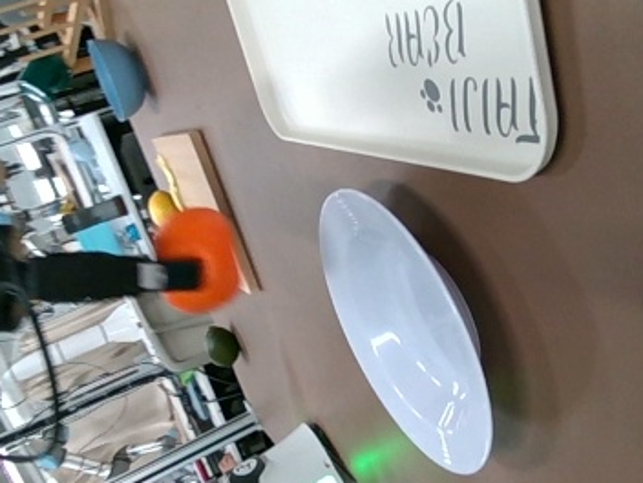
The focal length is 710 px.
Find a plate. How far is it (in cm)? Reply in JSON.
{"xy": [406, 328], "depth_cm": 54.9}
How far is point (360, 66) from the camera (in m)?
0.450
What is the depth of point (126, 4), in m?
1.025
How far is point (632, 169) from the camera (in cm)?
28.5
